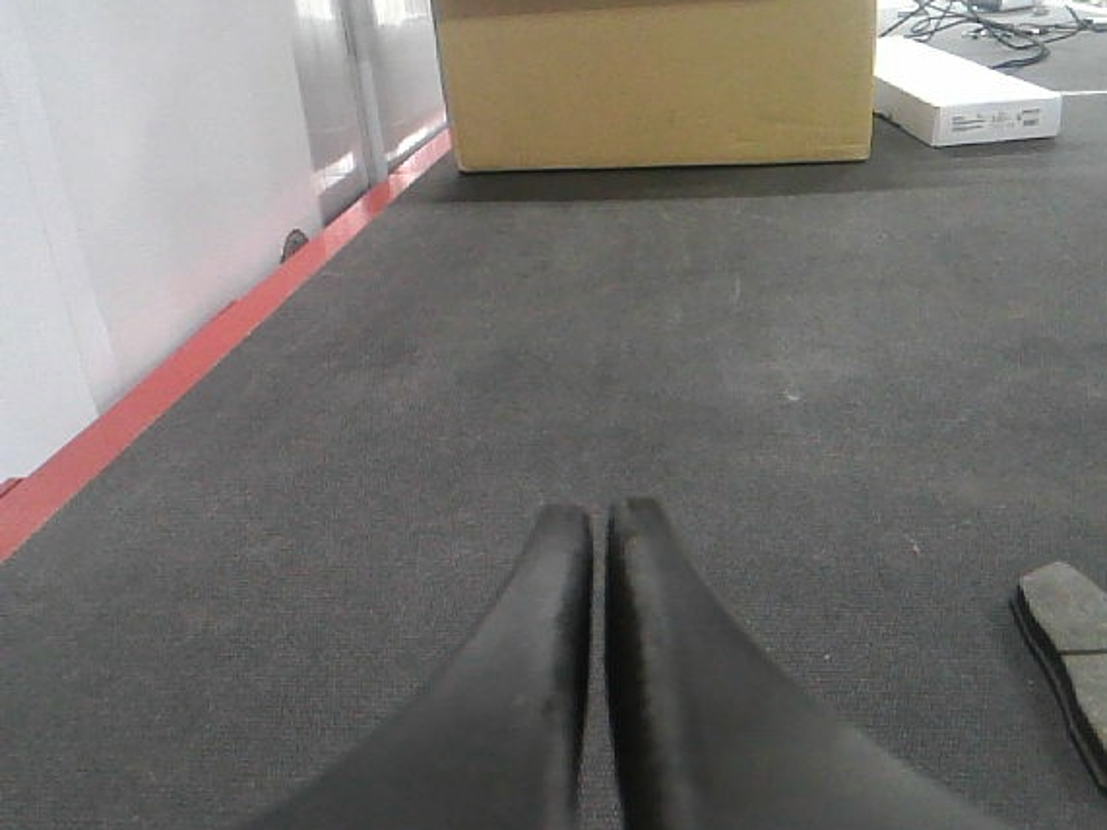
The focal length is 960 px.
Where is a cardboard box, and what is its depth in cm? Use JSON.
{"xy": [656, 35], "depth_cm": 100.2}
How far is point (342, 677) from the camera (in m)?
0.359
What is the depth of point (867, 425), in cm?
50.0
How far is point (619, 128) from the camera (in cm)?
104.7
